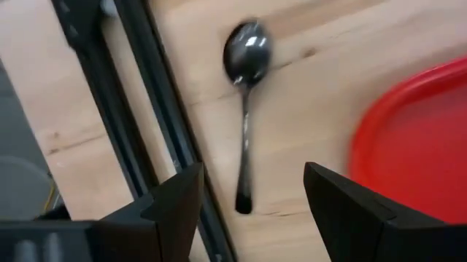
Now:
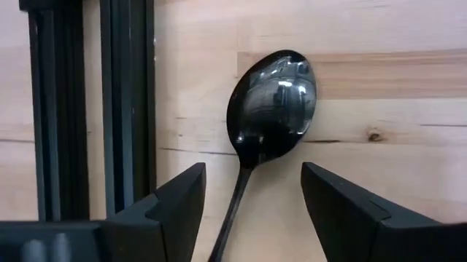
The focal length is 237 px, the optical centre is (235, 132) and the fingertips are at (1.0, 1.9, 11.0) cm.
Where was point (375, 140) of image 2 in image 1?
[309, 54]
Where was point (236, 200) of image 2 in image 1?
[244, 120]
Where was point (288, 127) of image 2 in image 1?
[260, 65]
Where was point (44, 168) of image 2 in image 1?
[120, 149]
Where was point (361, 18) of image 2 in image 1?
out of view
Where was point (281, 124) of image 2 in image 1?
[255, 64]
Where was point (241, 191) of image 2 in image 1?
[246, 115]
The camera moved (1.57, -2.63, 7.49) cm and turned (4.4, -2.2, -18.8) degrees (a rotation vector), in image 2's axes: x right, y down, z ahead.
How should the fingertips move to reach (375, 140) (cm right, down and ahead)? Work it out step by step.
Same point in image 1: (309, 54)
Lens distortion: small
Corrected for the turn = (309, 54) rotated by (-4.4, 2.2, 18.8) degrees = (336, 102)
Disparity in x = 336 - 375 = -39 px
Pixels from centre = 336 - 235 = 101 px
Depth = (focal length * move right - pixels from centre * move ahead) / disparity = (237 * 1.57 - 101 * 7.49) / (-39) = (372.09 - 756.49) / (-39) = -384.4 / (-39) = 9.9 cm
Right of the camera = (x - centre x) * depth / focal length = (375 - 235) * 9.9 / 237 = 5.8 cm
Down from the camera = (y - centre y) * depth / focal length = (140 - 132) * 9.9 / 237 = 0.3 cm
From the fingertips = (right, down, depth) - fingertips = (5.8, 0.3, 9.9) - (1.0, 1.9, 11.0) = (4.8, -1.6, -1.1) cm
Would the fingertips close on that exact spot? no
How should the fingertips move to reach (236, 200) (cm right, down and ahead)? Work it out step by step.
Same point in image 1: (244, 120)
Lens distortion: small
Corrected for the turn = (244, 120) rotated by (-4.4, 2.2, 18.8) degrees = (253, 143)
Disparity in y = 143 - 200 = -57 px
Pixels from centre = 143 - 132 = 11 px
Depth = (focal length * move down - pixels from centre * move ahead) / disparity = (237 * (-2.63) - 11 * 7.49) / (-57) = (-623.31 - 82.39) / (-57) = -705.7 / (-57) = 12.4 cm
Right of the camera = (x - centre x) * depth / focal length = (236 - 235) * 12.4 / 237 = 0.1 cm
Down from the camera = (y - centre y) * depth / focal length = (200 - 132) * 12.4 / 237 = 3.6 cm
From the fingertips = (right, down, depth) - fingertips = (0.1, 3.6, 12.4) - (1.0, 1.9, 11.0) = (-0.9, 1.7, 1.4) cm
Would the fingertips close on that exact spot? no
